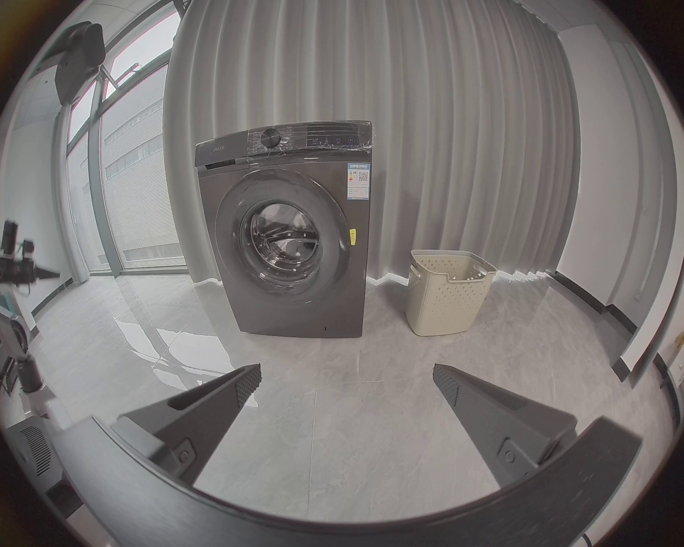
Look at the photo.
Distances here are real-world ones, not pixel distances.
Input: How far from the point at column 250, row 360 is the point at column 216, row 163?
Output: Estimated: 76.4 cm.
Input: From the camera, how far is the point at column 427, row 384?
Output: It's roughly 59.8 cm from the lens.
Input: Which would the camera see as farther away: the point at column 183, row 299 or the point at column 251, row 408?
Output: The point at column 183, row 299 is farther.
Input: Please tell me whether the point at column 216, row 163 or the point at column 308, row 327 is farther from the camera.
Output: The point at column 308, row 327, by depth.
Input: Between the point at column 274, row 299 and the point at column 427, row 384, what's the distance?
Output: About 68.4 cm.
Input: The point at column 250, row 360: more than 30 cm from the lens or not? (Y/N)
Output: Y
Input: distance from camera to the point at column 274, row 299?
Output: The depth is 71.8 cm.
